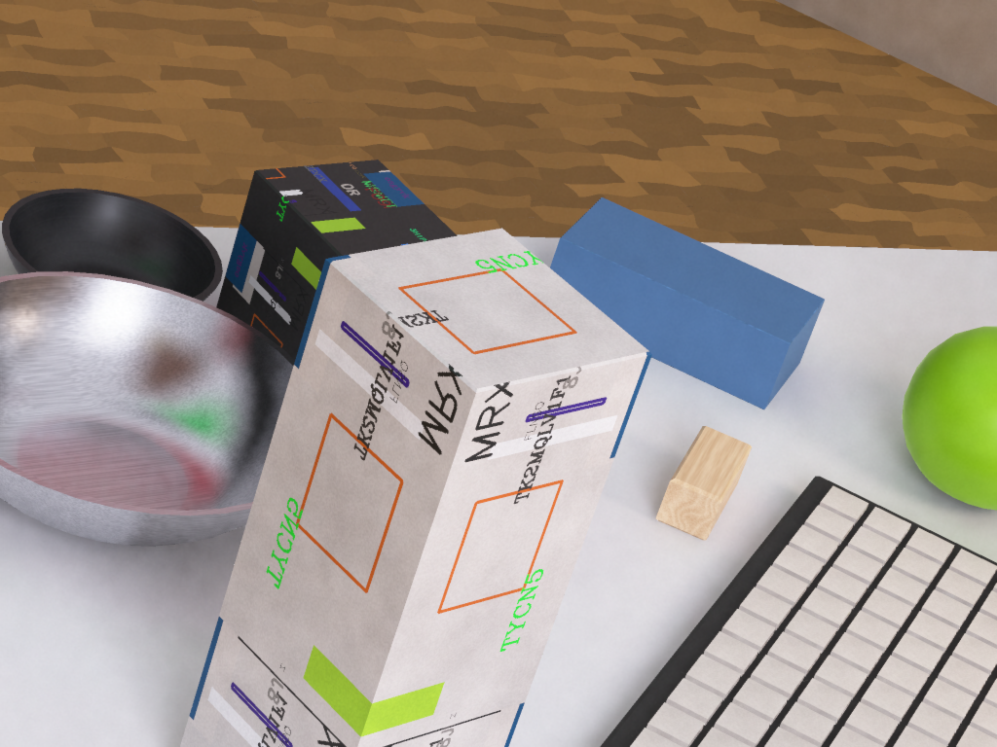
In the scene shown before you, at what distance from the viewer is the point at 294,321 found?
1222mm

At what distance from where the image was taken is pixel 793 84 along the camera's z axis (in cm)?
357.2

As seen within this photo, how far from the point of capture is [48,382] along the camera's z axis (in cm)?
118.8

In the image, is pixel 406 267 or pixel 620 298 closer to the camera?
pixel 406 267

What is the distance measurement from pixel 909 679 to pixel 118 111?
1.994 metres

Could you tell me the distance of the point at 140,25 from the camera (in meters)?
3.230

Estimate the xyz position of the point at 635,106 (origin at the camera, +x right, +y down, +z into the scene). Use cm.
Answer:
(14.7, -28.7, 340.3)

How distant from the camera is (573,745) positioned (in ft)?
3.634

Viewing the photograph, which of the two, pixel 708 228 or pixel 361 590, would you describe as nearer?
pixel 361 590

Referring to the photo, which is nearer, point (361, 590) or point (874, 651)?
point (361, 590)

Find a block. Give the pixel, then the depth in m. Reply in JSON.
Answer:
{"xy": [689, 301], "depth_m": 1.338}

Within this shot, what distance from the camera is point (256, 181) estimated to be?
4.041 ft

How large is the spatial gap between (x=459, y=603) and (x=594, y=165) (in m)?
2.329

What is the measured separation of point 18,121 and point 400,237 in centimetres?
182.8

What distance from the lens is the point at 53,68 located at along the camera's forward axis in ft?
10.161

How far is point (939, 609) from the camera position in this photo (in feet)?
3.997

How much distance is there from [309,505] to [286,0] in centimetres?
247.1

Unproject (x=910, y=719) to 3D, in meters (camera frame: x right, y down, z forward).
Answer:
(0.150, 0.126, 1.150)
